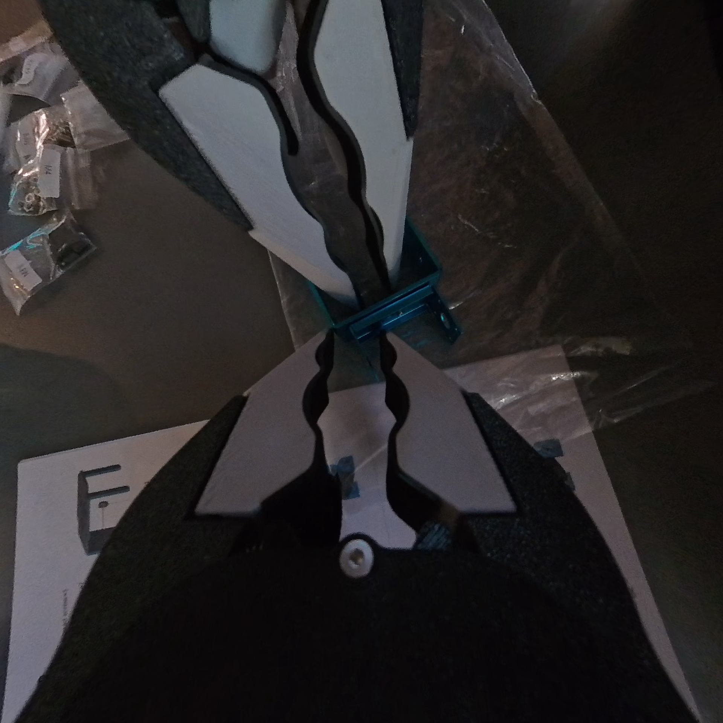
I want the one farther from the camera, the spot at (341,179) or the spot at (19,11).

the spot at (19,11)

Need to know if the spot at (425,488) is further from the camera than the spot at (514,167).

no

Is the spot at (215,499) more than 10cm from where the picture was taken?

no

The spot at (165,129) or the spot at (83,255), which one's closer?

the spot at (165,129)

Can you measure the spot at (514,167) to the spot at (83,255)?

25.7cm

